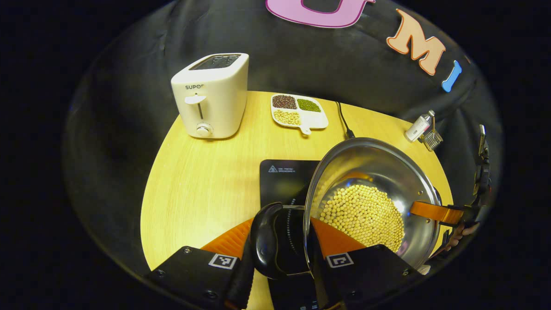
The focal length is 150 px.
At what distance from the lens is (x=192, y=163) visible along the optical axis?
25.7cm

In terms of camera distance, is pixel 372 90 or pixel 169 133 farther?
pixel 372 90

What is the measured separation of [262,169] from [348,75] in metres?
0.437

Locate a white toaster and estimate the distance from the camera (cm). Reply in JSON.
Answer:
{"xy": [212, 96], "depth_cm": 20.3}

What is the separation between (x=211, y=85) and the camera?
0.186 m

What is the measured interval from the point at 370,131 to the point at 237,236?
0.497 meters

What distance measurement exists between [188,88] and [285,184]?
0.232 m

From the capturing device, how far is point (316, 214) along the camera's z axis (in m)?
0.178

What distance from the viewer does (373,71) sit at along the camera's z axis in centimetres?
34.0

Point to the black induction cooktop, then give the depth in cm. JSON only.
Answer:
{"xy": [281, 174], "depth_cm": 22.8}

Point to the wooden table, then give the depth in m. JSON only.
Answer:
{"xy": [203, 184], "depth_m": 0.238}

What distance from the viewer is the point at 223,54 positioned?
27.7 centimetres

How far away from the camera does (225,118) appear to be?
10.04 inches

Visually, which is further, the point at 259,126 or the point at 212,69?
the point at 259,126

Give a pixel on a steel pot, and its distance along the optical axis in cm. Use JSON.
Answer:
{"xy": [378, 163], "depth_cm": 20.2}

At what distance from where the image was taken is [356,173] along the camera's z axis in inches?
8.50

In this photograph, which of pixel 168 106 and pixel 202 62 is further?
pixel 168 106

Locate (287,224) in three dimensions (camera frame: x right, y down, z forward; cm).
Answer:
(1.5, 10.2, 17.1)

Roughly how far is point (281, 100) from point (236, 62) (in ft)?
0.658

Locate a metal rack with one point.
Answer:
(432, 140)

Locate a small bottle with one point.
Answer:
(419,126)

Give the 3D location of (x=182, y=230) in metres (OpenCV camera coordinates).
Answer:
(-0.156, 0.142, 0.179)

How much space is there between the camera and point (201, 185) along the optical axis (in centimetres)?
23.5
